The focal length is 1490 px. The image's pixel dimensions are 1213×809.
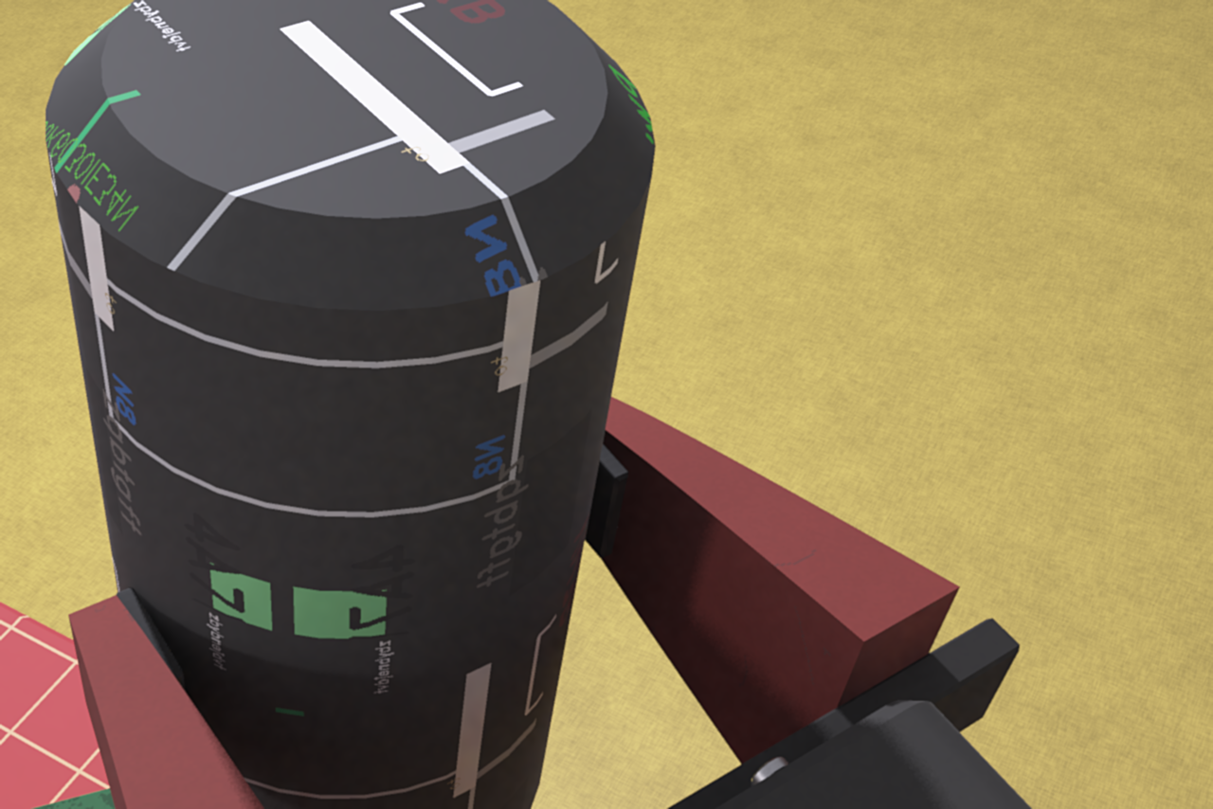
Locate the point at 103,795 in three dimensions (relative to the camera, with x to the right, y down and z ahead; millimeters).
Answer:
(-124, 97, 370)

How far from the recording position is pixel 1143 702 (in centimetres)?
147.3

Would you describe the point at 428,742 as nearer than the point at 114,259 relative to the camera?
No

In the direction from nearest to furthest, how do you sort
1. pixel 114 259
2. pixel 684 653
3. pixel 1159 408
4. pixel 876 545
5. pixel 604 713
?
pixel 114 259, pixel 876 545, pixel 684 653, pixel 604 713, pixel 1159 408

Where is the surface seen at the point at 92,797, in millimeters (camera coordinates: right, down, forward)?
(-127, 97, 370)

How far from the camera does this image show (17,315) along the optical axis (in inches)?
77.23

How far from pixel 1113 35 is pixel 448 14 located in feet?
7.565

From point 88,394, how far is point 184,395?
27 mm

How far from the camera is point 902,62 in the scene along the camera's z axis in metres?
2.249

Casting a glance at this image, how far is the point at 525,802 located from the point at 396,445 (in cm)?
9.9

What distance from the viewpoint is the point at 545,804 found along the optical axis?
1.432m

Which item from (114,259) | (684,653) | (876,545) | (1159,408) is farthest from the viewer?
(1159,408)

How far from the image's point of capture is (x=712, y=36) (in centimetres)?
232.6

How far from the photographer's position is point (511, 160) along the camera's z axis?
14.6 cm

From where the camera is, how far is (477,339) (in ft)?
0.472

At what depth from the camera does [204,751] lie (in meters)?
0.160

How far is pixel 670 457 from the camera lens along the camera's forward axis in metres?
0.204

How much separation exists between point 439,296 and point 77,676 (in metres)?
0.332

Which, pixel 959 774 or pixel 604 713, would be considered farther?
pixel 604 713

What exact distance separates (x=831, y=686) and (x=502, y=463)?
0.054 m

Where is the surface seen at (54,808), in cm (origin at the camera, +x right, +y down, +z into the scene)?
(-13.6, 10.0, 36.8)

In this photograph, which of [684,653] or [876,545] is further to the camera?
[684,653]

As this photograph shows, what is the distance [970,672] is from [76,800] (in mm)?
259
